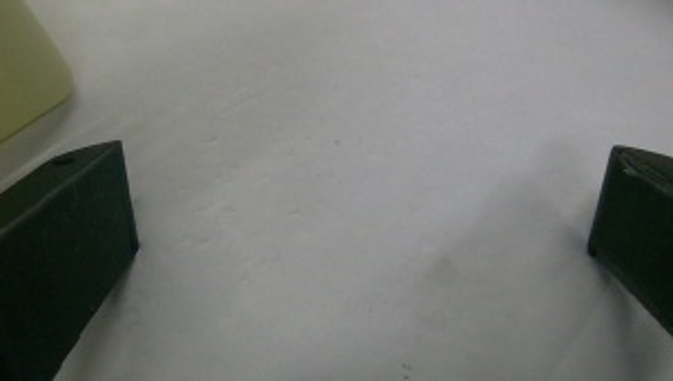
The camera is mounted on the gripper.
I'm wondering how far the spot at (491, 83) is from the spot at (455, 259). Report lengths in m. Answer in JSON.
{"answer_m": 0.044}
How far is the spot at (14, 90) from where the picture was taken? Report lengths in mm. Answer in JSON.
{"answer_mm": 93}
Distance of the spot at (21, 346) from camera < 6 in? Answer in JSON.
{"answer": true}
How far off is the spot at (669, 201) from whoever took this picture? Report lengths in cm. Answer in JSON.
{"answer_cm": 6.7}
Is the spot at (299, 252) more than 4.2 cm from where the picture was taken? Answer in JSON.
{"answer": true}
